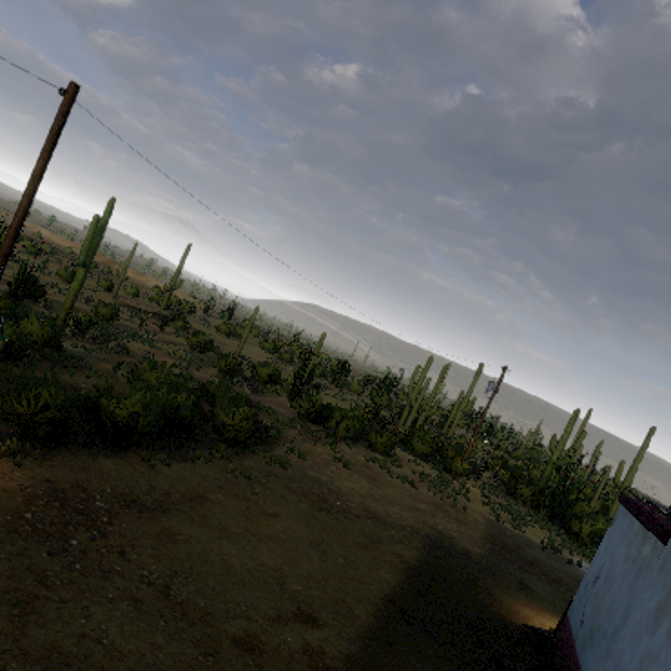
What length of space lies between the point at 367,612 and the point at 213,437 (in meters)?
10.8

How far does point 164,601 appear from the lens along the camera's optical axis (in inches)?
359

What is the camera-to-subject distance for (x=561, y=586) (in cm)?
2242

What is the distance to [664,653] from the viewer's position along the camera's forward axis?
4.27 meters

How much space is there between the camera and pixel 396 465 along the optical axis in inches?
1235

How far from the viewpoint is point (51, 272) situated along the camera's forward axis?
2467 inches

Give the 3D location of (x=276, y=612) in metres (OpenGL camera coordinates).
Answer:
(-1.09, -5.03, -10.33)

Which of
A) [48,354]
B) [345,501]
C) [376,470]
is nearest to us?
[345,501]

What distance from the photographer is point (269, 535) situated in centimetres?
1361

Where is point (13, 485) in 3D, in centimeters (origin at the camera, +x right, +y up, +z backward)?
(-625, -293, -1089)

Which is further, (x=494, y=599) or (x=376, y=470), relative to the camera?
(x=376, y=470)

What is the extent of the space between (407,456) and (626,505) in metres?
23.8

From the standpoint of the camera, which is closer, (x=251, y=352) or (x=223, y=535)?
(x=223, y=535)

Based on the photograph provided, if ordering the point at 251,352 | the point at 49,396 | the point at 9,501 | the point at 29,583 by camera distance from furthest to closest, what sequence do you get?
the point at 251,352, the point at 49,396, the point at 9,501, the point at 29,583

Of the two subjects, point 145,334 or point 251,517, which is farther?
point 145,334

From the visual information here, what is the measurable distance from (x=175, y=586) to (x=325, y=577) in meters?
4.20

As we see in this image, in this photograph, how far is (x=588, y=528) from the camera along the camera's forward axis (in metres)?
34.5

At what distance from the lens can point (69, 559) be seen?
9.12 m

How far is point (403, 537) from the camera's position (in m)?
18.3

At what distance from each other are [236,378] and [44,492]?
87.3 feet

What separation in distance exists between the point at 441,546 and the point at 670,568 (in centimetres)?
1541

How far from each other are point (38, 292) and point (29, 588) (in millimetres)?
34292

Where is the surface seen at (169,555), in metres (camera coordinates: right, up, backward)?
(-3.14, -4.17, -10.67)
